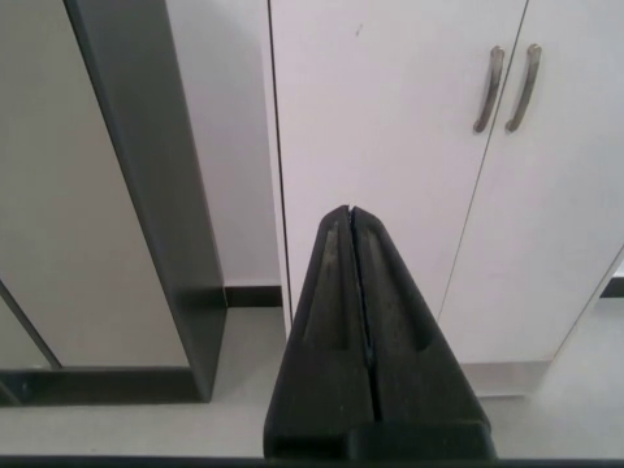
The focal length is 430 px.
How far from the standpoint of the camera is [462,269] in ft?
1.852

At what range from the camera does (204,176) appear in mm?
744

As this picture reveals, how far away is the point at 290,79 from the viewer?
1.315 ft

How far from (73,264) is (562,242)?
0.621m

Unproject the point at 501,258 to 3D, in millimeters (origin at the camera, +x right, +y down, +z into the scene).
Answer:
(245, 31, 551)

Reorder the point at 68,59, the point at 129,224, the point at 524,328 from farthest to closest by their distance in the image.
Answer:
the point at 524,328, the point at 129,224, the point at 68,59

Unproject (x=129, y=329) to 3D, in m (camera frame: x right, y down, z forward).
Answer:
(-0.270, 0.141, 0.629)

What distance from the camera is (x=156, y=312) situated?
607mm

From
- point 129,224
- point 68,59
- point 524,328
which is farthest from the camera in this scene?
point 524,328

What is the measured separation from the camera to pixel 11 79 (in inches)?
15.49

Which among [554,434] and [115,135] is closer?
[115,135]

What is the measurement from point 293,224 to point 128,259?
21.6cm

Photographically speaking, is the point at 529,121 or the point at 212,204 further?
the point at 212,204

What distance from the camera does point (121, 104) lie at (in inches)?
17.36

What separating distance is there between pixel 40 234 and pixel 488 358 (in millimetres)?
672

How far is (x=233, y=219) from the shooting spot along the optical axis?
31.61 inches

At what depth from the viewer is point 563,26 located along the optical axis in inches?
14.80

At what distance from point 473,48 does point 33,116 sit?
1.390ft

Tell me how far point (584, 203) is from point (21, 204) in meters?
0.648

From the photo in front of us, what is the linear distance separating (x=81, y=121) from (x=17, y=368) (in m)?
0.487

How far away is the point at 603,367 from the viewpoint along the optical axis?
0.825 metres

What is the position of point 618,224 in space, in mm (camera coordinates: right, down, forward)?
(375, -12, 517)

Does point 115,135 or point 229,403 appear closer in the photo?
point 115,135
